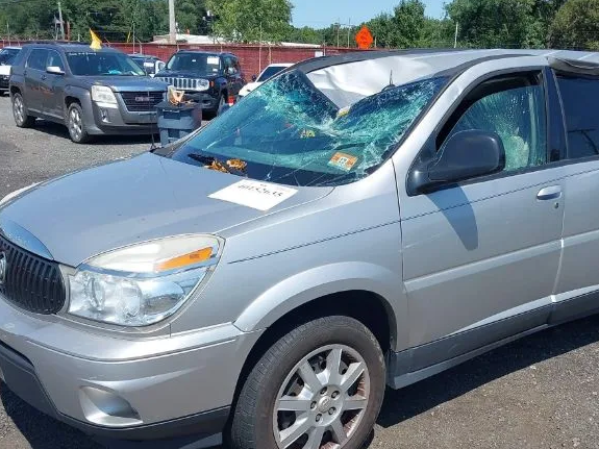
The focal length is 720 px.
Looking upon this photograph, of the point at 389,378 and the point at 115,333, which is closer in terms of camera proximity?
the point at 115,333

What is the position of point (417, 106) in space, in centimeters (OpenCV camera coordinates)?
(60, -60, 367)

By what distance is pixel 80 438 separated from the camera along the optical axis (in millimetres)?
3672

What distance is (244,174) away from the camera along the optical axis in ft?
12.1

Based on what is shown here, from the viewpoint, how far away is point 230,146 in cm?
415

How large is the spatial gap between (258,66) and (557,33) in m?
17.6

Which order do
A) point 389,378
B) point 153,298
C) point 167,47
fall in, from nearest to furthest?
point 153,298
point 389,378
point 167,47

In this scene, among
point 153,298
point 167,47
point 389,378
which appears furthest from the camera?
point 167,47

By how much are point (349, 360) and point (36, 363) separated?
4.39 ft

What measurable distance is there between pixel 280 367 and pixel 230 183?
3.13ft

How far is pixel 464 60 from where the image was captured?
13.3 ft

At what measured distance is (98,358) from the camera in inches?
109

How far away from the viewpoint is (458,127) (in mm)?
3723

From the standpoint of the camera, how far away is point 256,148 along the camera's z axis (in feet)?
13.1

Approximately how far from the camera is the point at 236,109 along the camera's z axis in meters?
4.56

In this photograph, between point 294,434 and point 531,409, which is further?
point 531,409

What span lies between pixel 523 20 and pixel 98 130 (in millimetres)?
41755

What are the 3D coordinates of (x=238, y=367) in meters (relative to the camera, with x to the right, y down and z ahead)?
(-0.25, 0.58, 2.94)

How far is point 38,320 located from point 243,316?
0.88 metres

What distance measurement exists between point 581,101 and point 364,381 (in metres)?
2.26

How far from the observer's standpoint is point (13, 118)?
18.3 meters

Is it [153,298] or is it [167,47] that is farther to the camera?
[167,47]

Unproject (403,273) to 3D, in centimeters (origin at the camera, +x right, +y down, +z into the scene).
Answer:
(49, 23, 335)
